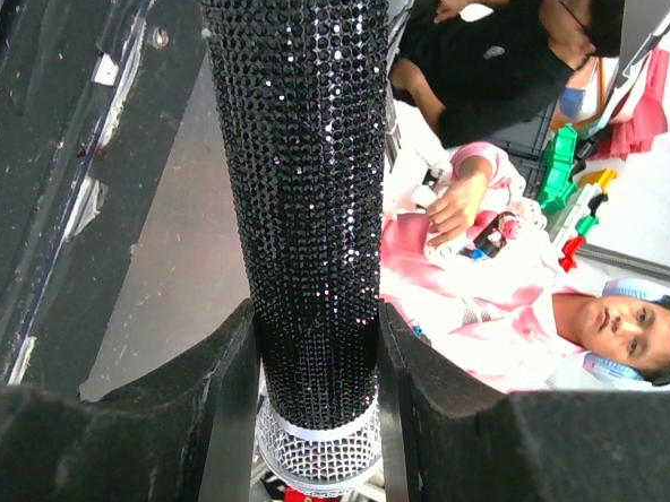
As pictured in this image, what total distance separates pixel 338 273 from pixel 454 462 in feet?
0.198

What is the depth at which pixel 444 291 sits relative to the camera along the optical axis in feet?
3.171

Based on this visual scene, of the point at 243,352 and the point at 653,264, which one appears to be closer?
the point at 243,352

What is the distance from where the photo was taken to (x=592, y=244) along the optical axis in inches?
104.14

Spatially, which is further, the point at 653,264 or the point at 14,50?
the point at 653,264

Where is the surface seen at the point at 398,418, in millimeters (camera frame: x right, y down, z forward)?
(11, 30, 79)

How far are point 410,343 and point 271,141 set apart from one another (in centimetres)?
5.4

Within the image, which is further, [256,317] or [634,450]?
[256,317]

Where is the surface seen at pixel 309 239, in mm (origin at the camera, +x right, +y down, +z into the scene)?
(-6, -3, 101)

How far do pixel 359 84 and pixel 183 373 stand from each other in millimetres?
65

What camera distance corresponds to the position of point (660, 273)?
259.8 cm

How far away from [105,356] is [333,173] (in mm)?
292

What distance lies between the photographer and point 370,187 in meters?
0.100

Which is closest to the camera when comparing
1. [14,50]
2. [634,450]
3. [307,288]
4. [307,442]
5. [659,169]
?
[634,450]

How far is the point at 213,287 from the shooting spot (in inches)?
17.14

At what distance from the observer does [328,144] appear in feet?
0.294

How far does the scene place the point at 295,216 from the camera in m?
0.098

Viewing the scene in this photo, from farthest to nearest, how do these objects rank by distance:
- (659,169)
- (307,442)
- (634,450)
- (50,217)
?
(659,169)
(50,217)
(307,442)
(634,450)

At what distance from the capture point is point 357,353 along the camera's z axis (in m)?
0.124

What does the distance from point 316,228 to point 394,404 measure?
0.133ft

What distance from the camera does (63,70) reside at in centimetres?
22.4

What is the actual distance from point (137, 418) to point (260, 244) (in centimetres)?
5.9

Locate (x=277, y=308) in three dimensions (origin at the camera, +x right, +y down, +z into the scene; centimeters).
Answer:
(-1.5, 1.5, 11.4)
